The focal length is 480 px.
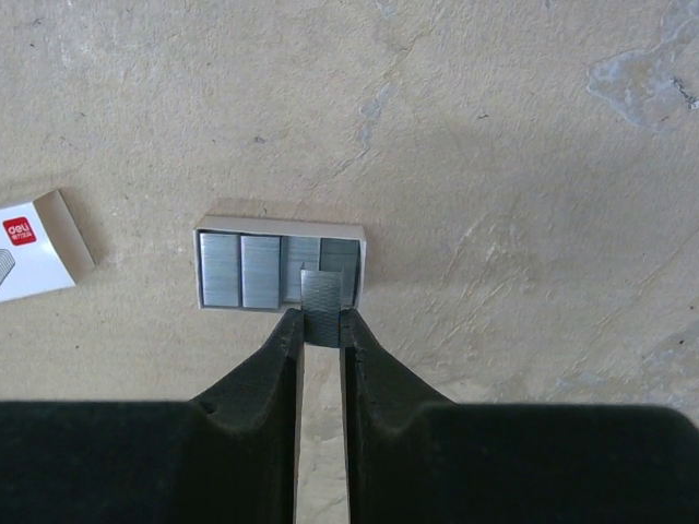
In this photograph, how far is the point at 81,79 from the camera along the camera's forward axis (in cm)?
14.0

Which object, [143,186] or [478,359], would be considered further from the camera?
[478,359]

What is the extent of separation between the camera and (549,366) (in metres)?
0.19

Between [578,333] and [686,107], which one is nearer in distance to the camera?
[686,107]

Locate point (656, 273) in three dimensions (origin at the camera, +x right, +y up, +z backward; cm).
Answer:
(11.0, -0.4, -17.4)

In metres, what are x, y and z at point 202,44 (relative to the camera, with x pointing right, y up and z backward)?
(-0.043, 0.064, -0.137)

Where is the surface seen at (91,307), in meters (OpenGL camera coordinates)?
(-0.097, -0.017, -0.173)

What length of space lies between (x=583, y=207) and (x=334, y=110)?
3.52 inches

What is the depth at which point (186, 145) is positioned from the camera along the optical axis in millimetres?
149

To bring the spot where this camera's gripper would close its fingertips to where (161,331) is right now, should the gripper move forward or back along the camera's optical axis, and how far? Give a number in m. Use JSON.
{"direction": "forward", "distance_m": 0.029}

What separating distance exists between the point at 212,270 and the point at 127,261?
3.8 cm

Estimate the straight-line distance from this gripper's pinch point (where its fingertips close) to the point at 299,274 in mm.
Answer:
16

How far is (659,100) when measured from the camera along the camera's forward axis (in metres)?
0.15

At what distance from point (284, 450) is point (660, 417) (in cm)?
5.5

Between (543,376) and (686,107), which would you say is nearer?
(686,107)

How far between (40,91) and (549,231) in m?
0.17

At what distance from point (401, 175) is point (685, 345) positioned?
0.434ft

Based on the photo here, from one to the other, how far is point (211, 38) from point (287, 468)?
11.9 centimetres

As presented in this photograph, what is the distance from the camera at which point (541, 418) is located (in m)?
0.03

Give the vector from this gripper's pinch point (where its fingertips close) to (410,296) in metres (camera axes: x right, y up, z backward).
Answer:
(0.031, 0.005, -0.026)

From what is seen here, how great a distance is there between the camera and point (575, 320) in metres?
0.18

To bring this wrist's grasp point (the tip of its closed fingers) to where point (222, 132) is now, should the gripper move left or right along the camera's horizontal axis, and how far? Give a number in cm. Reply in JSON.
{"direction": "left", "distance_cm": 3.2}

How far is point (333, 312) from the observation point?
14.2 centimetres

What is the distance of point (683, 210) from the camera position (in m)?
0.16

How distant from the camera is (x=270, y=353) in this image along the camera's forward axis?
0.10 m
